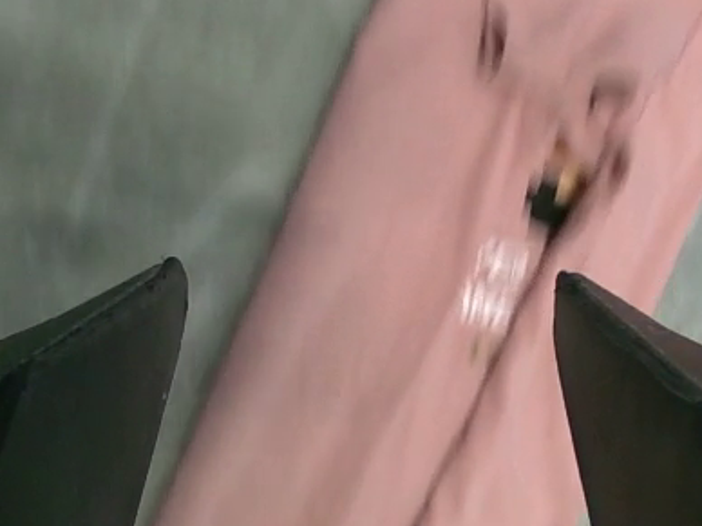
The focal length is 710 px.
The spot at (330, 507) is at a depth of 12.1 in.
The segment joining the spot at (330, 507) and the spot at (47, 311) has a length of 5.9 in.
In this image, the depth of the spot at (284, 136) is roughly 9.7 in.
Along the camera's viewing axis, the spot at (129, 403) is 4.9 in out.
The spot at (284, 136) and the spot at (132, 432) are 5.5 in apart.
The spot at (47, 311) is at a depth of 8.6 in.
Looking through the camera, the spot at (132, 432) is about 5.0 in away.
